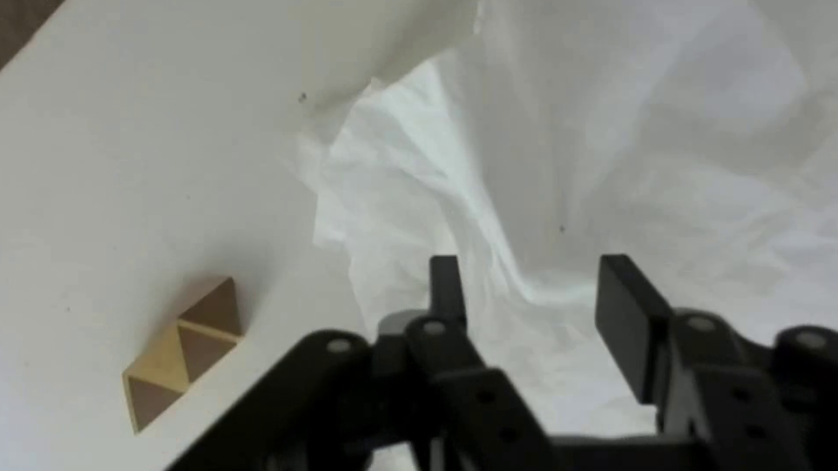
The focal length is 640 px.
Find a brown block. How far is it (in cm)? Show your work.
Pixel: (193, 341)
Edges: (127, 403), (236, 302)
Size in the image = √((236 − 127)² + (403 − 302)²) = 149 px
Physical size ≈ 5.4 cm
Distance from the camera = focal length × physical size / size in the image = 640 × 5.4 / 149 = 23.2 cm
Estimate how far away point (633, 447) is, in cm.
9.5
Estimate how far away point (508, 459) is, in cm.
8.3
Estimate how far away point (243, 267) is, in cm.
23.6
